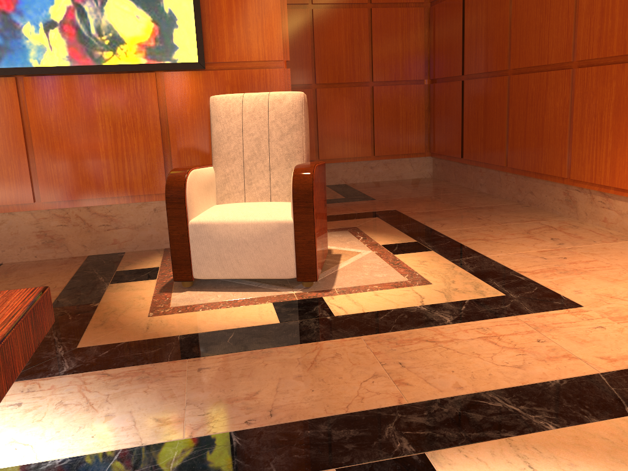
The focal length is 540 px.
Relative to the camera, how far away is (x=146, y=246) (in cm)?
356

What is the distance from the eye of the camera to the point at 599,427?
57.8 inches

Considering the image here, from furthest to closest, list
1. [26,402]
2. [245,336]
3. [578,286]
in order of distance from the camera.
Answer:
[578,286]
[245,336]
[26,402]

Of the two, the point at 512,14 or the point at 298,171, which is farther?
the point at 512,14

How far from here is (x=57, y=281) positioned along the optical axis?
2.97 metres

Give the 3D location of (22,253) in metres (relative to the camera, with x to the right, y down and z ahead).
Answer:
(-1.83, 0.25, 3.41)

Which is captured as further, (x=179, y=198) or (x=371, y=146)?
(x=371, y=146)

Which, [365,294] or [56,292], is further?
[56,292]

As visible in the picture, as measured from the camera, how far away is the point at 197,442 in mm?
1485

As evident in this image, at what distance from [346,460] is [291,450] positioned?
0.50 ft

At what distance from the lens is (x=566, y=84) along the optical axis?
3.77 meters

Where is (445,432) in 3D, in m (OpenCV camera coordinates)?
(0.36, 0.60, 1.48)

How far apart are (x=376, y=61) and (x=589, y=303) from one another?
4.06m

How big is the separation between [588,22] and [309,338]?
286cm

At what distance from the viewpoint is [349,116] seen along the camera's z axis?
5.86m

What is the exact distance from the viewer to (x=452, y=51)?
212 inches

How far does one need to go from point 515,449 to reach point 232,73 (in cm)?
272

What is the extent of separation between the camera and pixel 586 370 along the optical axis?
5.83 ft

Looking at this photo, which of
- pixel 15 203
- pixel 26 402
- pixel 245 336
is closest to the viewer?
pixel 26 402

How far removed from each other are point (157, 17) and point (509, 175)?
310cm

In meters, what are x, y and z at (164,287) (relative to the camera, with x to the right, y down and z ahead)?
(-0.77, 0.38, 2.79)

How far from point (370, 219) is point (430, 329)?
6.77ft

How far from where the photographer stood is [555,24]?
383 centimetres
